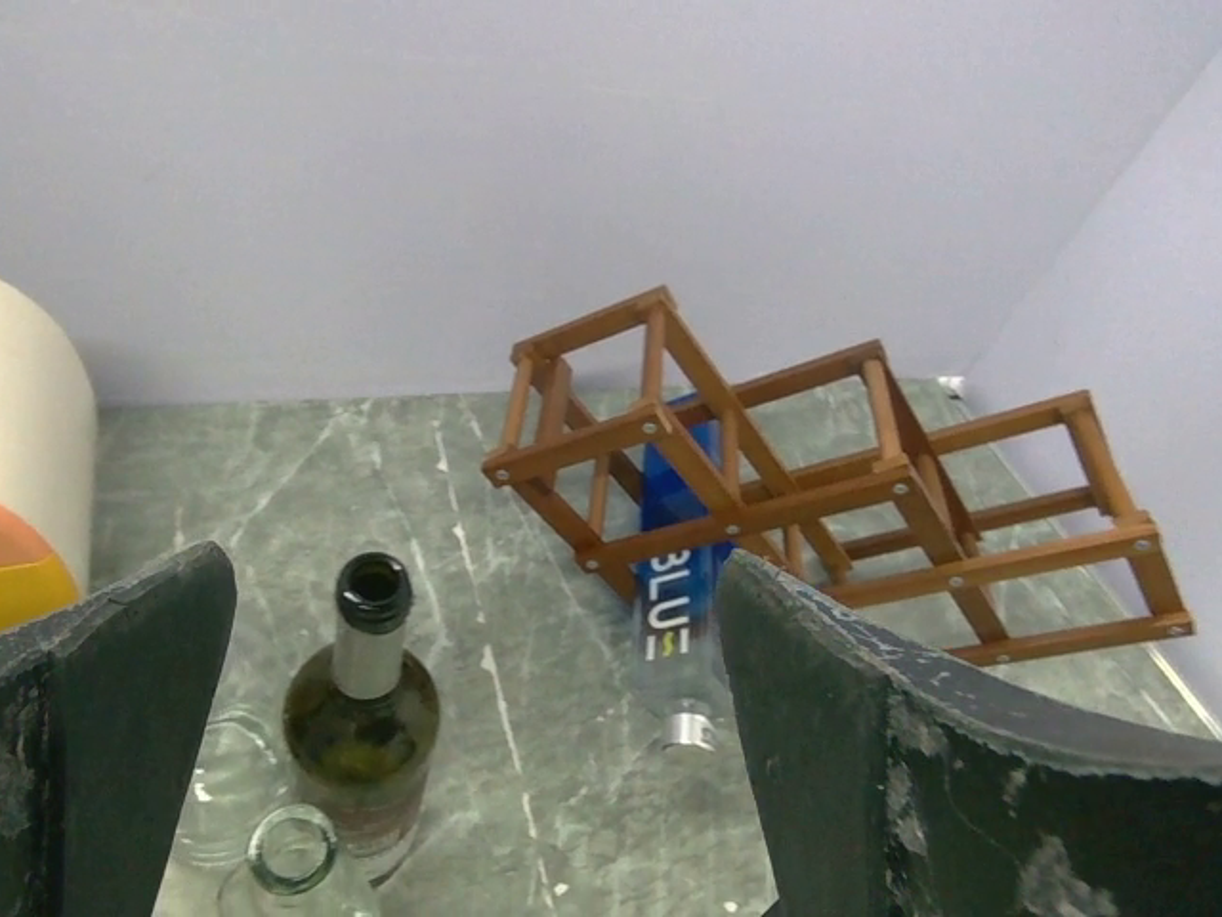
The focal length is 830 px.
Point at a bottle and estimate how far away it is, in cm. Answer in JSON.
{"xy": [359, 696], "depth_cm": 34.4}
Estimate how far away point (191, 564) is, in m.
0.130
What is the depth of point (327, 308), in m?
0.707
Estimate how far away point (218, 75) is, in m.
0.549
